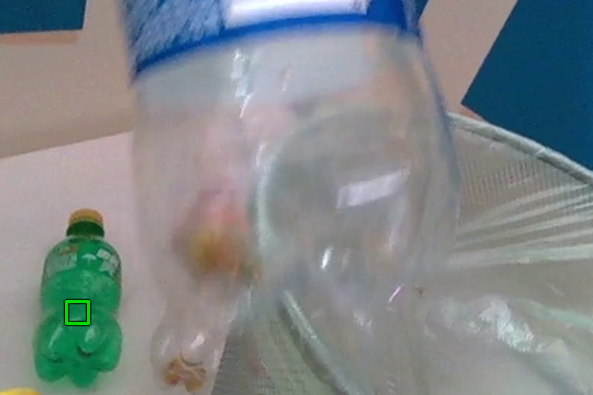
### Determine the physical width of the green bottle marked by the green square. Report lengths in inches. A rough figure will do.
Roughly 2 inches.

